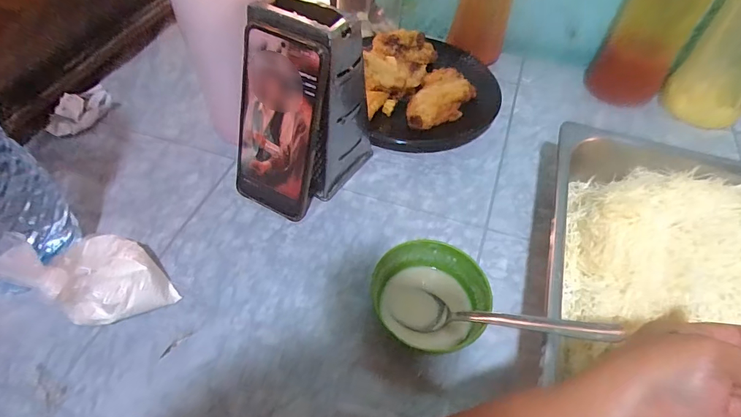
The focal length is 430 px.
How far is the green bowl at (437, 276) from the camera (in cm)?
35.4
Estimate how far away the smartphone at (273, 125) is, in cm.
38.8
